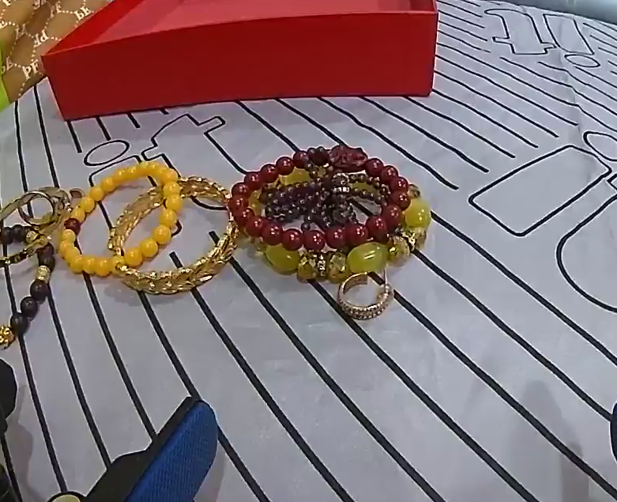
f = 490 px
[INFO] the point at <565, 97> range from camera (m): 0.250
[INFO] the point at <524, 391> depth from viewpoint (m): 0.132
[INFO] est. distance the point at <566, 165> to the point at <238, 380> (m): 0.173
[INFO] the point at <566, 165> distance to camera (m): 0.205
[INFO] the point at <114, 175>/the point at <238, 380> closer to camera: point at <238, 380>
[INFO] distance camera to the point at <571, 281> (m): 0.157
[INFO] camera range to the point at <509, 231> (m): 0.179
